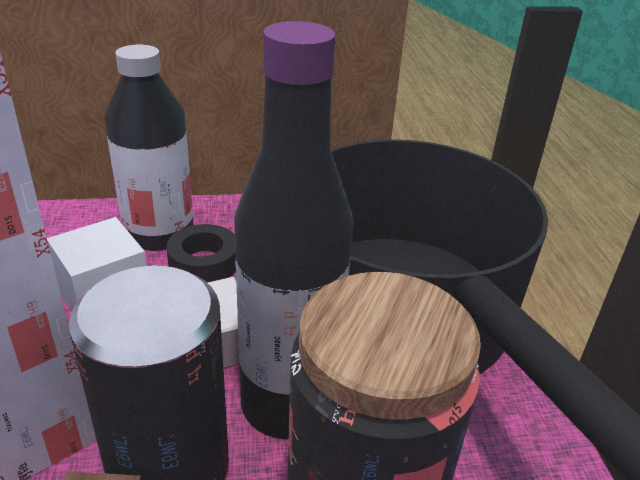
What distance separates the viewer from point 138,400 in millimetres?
273

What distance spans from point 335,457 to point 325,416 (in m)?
0.021

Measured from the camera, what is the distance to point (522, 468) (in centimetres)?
36.8

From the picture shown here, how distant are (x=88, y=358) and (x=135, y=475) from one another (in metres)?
0.070

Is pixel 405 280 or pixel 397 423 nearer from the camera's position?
pixel 397 423

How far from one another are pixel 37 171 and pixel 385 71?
0.470m

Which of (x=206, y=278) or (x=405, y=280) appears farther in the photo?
(x=206, y=278)

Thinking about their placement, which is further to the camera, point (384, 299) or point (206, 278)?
point (206, 278)

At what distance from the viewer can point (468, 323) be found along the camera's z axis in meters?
0.255

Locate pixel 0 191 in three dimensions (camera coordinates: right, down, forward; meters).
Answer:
(-0.131, -0.020, 0.261)

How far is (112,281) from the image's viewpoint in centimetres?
29.8

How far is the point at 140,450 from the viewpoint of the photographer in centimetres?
29.3

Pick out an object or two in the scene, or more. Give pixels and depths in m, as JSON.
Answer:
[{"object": "jar", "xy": [381, 381], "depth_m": 0.228}]

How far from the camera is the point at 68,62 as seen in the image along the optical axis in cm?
75.3

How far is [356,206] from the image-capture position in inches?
20.28

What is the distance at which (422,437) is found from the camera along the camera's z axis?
234 mm

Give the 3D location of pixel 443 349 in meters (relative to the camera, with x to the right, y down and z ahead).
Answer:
(0.047, 0.042, 0.243)
